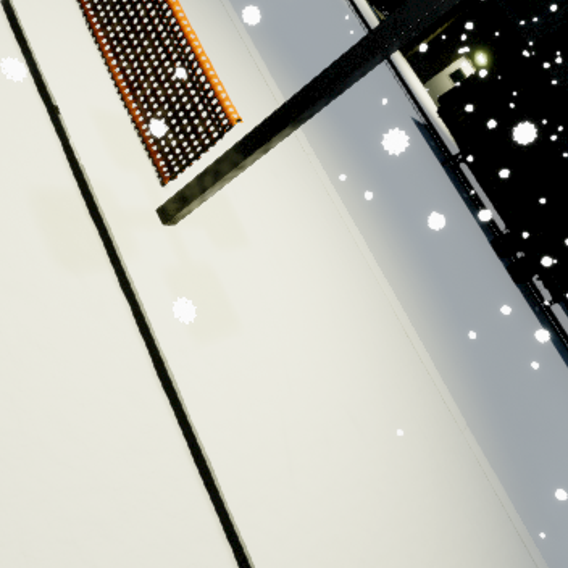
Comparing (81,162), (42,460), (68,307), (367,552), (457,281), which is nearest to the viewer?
(42,460)

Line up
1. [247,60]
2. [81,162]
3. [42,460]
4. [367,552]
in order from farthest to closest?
1. [247,60]
2. [367,552]
3. [81,162]
4. [42,460]

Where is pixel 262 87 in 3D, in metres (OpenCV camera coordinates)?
(-0.39, -3.41, 8.63)

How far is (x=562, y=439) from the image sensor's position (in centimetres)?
1364

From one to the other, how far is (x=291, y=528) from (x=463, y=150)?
734 inches

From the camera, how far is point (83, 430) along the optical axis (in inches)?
135

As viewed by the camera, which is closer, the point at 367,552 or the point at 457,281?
the point at 367,552

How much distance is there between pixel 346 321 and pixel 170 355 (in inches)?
126

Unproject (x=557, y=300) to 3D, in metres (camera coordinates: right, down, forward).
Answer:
(9.85, 0.50, 19.61)

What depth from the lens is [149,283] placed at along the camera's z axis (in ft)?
14.2

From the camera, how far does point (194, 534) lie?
12.4ft

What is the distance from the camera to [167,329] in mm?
4245

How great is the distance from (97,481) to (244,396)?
154cm

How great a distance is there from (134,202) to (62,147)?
803mm

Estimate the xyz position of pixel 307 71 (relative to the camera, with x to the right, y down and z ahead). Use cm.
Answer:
(55, -528, 1238)

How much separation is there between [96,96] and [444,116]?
18.3m

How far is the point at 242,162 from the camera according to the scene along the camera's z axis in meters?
4.28

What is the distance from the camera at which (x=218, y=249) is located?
17.6 ft

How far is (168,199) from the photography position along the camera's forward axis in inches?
186

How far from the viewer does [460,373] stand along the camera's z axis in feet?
33.5

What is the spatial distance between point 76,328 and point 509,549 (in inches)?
259

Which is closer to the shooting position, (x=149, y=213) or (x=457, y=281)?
(x=149, y=213)

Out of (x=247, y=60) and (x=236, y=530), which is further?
(x=247, y=60)
